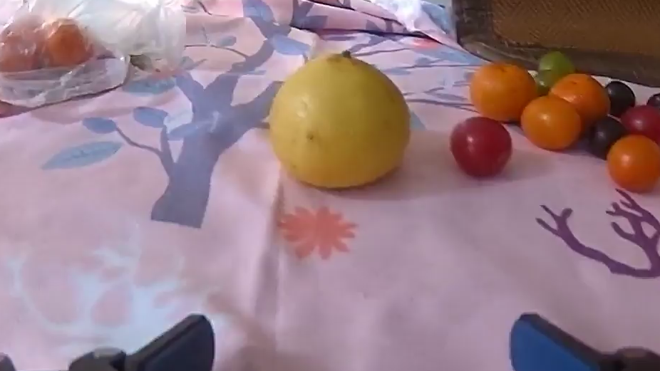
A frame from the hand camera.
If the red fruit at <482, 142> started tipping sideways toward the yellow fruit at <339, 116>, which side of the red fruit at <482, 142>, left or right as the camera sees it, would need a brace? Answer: left
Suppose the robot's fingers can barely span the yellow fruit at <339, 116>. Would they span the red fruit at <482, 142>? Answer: yes
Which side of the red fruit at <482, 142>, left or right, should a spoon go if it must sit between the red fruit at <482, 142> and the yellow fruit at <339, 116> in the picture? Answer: left
